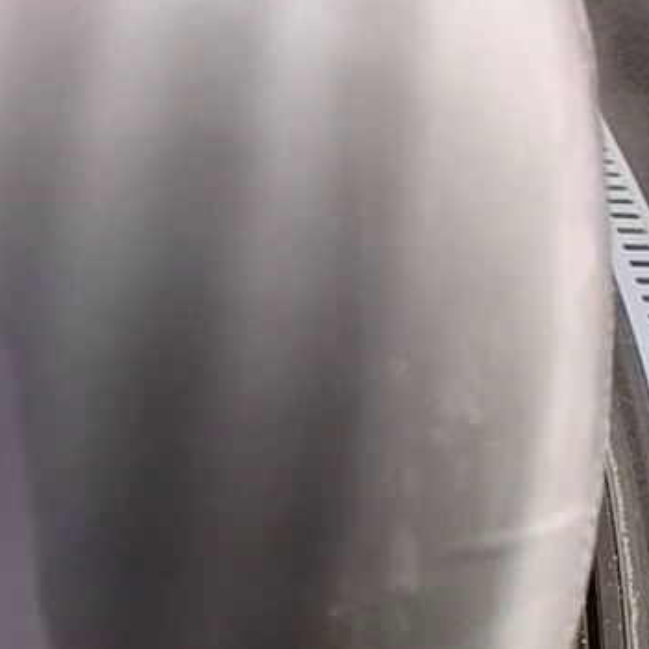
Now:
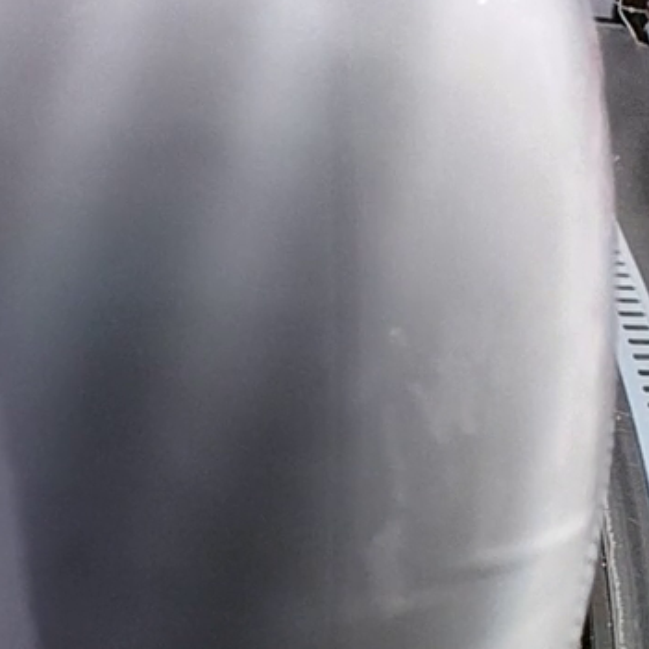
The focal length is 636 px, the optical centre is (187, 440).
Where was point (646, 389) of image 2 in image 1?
[637, 271]
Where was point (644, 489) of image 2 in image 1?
[638, 368]
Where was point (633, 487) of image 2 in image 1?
[626, 365]
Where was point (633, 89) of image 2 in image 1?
out of view
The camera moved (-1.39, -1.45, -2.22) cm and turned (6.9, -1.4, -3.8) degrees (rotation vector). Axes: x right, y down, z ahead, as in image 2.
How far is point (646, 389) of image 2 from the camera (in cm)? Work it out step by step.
Same point in image 1: (637, 271)
Lens distortion: too large to triangulate
Estimated depth ≈ 27.7 cm
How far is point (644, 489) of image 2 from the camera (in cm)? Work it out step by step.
Same point in image 1: (638, 368)
Lens distortion: too large to triangulate
Estimated depth ≈ 25.0 cm
